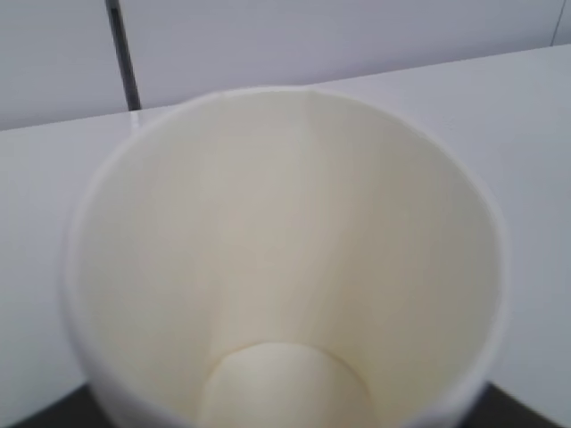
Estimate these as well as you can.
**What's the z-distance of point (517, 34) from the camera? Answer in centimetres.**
approx. 38.9 cm

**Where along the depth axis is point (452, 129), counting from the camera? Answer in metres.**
approx. 0.262 m

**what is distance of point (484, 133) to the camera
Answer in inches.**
approx. 10.2 in

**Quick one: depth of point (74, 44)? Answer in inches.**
approx. 10.1 in

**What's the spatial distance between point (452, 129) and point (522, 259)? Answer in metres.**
approx. 0.112 m

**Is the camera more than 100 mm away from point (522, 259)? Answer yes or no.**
yes

